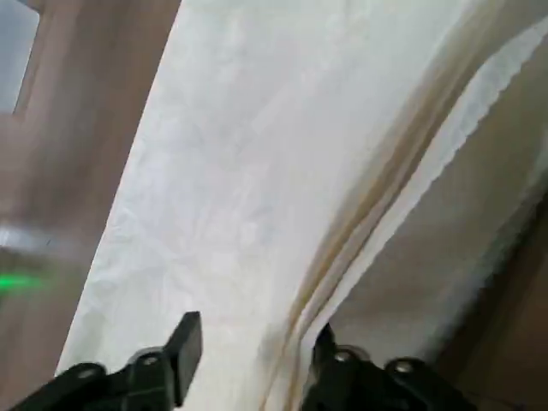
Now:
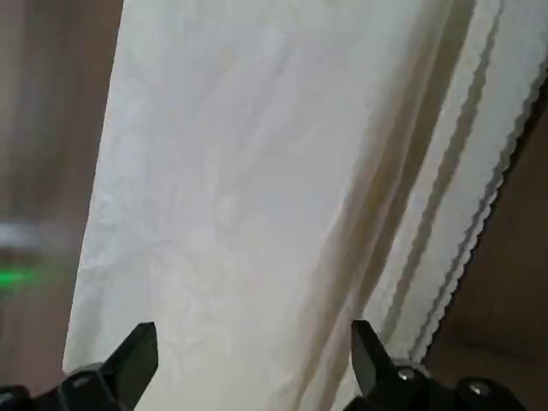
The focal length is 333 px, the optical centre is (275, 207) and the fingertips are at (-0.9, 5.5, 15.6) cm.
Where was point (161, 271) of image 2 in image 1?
[174, 288]
